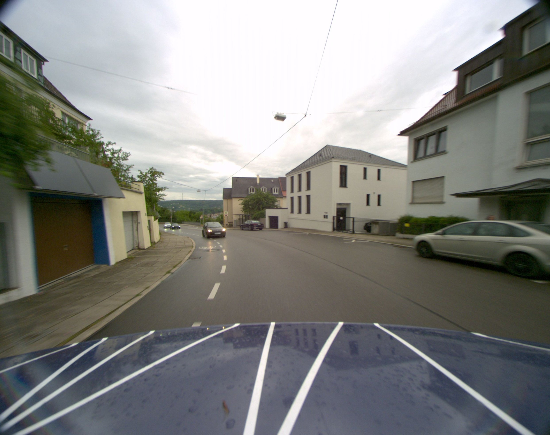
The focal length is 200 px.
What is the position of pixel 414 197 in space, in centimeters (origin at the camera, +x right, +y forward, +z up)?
(1005, 1457, 140)

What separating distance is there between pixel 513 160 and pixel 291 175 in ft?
71.9

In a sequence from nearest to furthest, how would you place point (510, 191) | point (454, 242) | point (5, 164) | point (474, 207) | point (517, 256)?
point (5, 164) < point (517, 256) < point (454, 242) < point (510, 191) < point (474, 207)

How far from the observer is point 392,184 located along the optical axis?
79.6ft

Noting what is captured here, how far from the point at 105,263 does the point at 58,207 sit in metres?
2.37

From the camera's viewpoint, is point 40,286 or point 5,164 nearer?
point 5,164

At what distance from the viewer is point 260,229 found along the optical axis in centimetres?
2894

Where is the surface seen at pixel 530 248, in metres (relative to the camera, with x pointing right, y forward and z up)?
(6.32, 5.00, -0.77)

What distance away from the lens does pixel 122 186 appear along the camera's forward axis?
10801 millimetres

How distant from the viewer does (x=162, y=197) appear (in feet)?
55.4

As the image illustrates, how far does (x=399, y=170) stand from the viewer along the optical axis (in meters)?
24.6

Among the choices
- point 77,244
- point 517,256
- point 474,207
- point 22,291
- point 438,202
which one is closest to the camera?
point 22,291

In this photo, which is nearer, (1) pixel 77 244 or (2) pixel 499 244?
(2) pixel 499 244

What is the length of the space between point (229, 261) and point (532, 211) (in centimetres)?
1237

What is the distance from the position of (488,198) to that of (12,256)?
51.7 ft

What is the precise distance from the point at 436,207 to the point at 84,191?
1716 cm

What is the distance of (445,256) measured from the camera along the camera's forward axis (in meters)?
6.97

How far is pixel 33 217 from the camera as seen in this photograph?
4.79 meters

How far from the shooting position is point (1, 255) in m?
3.92

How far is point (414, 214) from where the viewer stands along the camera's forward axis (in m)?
14.5

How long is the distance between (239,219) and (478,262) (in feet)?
128

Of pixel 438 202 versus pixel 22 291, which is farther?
pixel 438 202

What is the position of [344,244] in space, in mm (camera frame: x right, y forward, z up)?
(4276, 12335, -1684)
